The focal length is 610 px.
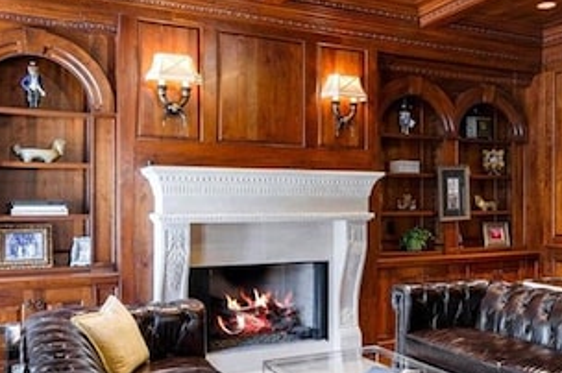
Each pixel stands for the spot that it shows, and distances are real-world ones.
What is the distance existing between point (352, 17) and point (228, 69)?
1179 mm

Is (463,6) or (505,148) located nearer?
(463,6)

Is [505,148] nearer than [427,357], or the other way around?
[427,357]

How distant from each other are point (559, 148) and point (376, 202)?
1996mm

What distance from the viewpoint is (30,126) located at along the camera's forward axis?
472cm

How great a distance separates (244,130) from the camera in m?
4.89

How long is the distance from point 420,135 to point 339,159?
40.3 inches

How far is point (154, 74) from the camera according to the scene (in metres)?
4.56

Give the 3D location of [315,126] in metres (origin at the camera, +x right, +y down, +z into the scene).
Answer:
(0.30, -0.49, 5.13)

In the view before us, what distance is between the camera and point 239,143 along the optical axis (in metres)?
4.86

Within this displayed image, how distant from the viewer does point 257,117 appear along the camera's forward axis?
4.94 metres

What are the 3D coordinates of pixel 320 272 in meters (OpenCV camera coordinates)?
(0.35, 0.75, 5.29)

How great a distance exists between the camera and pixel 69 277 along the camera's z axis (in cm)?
433

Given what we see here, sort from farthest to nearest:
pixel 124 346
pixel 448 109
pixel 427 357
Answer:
pixel 448 109, pixel 427 357, pixel 124 346

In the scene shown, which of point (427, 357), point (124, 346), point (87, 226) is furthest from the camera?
point (87, 226)

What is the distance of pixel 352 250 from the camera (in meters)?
5.10

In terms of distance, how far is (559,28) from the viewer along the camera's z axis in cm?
576

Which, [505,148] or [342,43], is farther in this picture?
[505,148]

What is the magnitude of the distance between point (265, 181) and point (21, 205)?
1733mm

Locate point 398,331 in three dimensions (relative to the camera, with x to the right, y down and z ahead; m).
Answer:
(0.84, 1.04, 4.27)

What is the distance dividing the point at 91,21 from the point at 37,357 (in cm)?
295

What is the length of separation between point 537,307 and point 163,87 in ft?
10.0

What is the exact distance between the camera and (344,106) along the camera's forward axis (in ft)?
17.1
